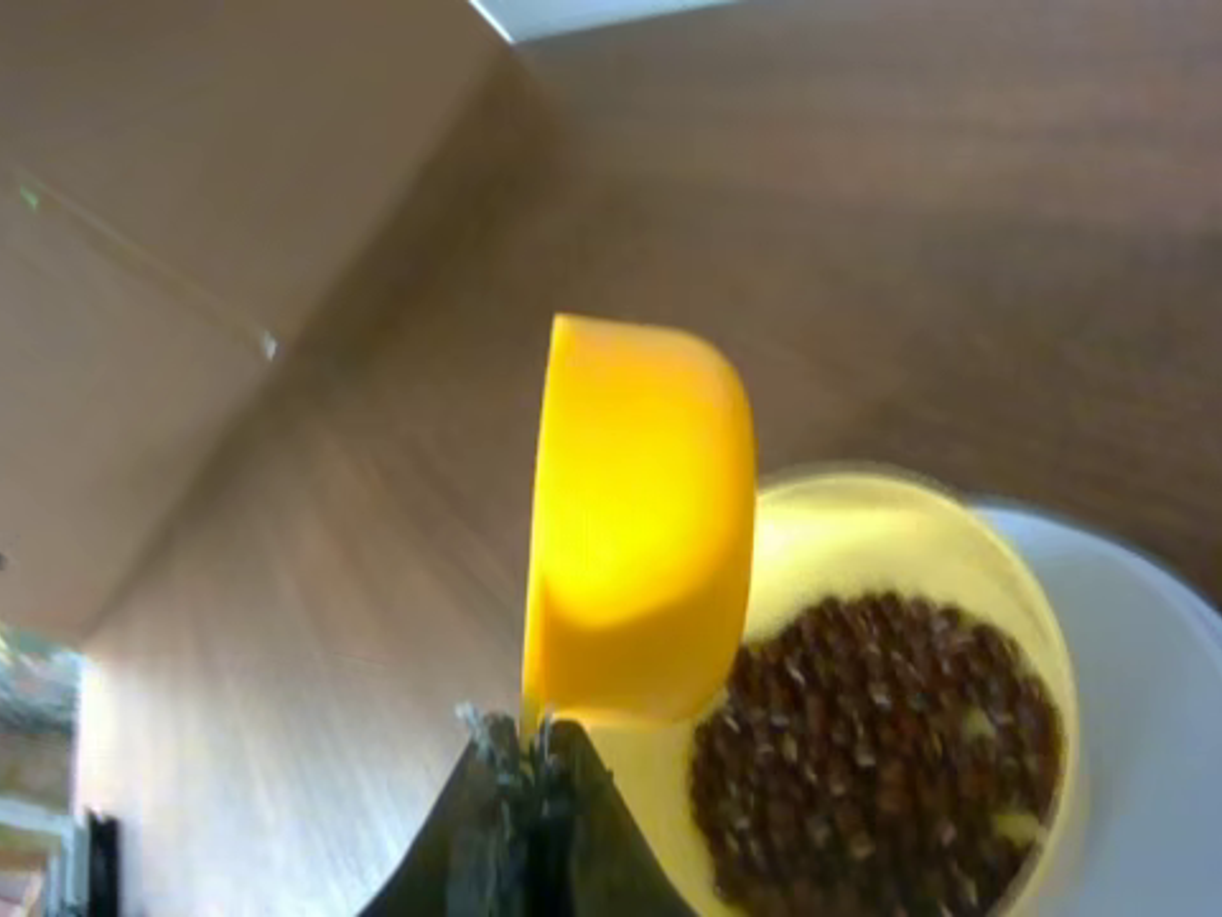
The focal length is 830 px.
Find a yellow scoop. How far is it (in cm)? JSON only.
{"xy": [642, 487], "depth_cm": 10.8}
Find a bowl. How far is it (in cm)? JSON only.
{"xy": [864, 531], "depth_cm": 21.0}
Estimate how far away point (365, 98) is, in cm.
85.0
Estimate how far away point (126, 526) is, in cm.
88.8
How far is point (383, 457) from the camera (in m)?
0.59
